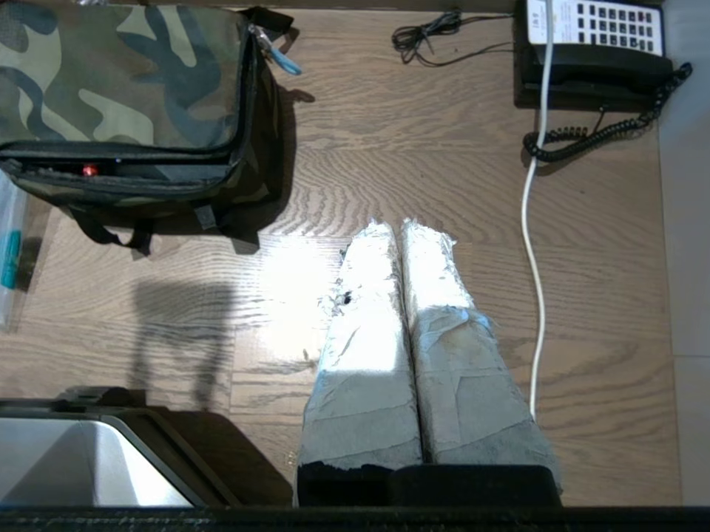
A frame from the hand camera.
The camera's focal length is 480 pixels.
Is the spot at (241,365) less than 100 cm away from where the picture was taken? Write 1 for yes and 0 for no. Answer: 1
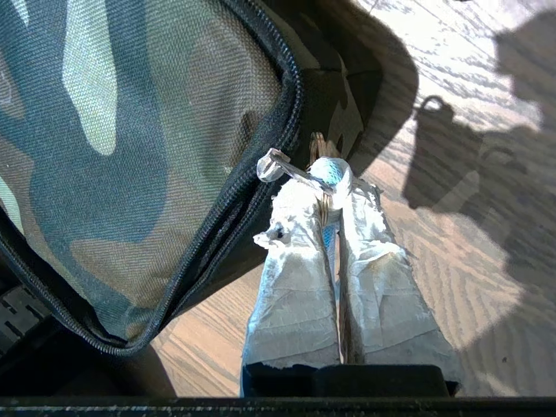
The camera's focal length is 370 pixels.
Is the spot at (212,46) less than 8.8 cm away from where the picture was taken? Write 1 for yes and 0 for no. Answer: 0
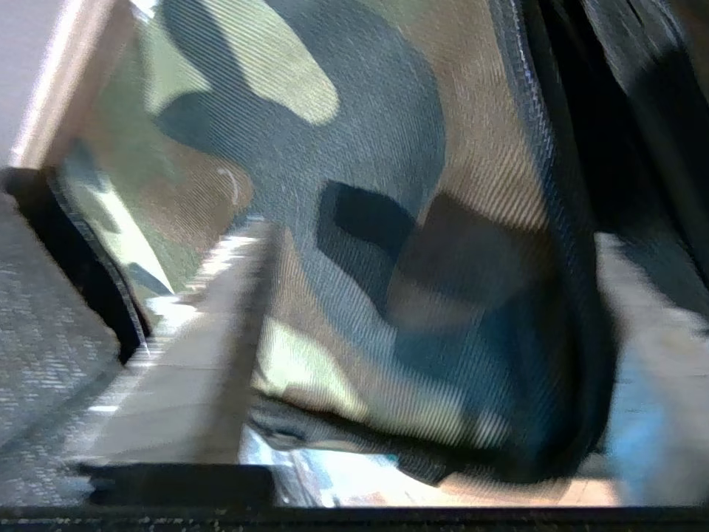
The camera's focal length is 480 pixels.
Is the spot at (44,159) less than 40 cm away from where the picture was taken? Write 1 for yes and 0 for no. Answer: 0
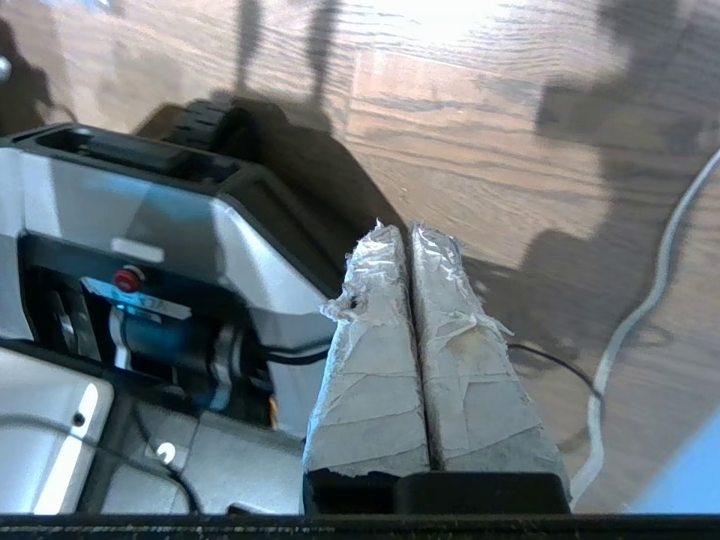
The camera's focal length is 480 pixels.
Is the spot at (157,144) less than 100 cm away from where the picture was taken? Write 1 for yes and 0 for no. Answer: 1
